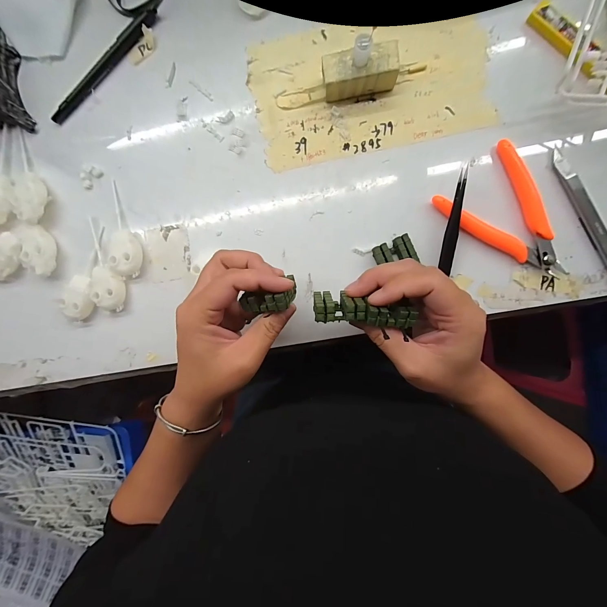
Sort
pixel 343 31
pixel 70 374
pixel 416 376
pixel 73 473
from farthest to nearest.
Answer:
1. pixel 73 473
2. pixel 70 374
3. pixel 343 31
4. pixel 416 376

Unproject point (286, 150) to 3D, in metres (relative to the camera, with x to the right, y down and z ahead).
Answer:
(-0.016, -0.146, 0.274)

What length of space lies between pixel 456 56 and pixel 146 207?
1.059 ft

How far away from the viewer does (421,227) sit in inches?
10.28

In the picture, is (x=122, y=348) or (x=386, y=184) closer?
(x=386, y=184)

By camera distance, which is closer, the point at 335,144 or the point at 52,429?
the point at 335,144

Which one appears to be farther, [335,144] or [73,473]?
[73,473]

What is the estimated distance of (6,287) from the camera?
1.009 feet

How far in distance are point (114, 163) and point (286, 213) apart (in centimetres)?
18.1

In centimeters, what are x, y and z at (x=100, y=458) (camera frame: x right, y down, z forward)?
(-34.1, 26.1, 48.2)

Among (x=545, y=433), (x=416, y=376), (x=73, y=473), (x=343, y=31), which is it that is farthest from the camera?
(x=73, y=473)

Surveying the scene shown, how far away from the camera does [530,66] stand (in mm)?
251

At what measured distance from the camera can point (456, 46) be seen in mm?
256

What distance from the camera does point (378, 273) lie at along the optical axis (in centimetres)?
19.7

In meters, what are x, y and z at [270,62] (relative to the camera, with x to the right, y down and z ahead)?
(-0.032, -0.229, 0.272)

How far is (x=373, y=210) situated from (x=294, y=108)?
122 millimetres

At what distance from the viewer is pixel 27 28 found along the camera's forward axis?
281mm

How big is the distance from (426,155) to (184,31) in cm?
26.2

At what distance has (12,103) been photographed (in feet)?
0.941

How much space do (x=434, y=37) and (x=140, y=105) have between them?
0.929ft

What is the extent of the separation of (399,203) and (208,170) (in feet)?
0.615

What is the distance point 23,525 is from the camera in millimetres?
495

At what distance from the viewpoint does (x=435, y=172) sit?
0.260 meters
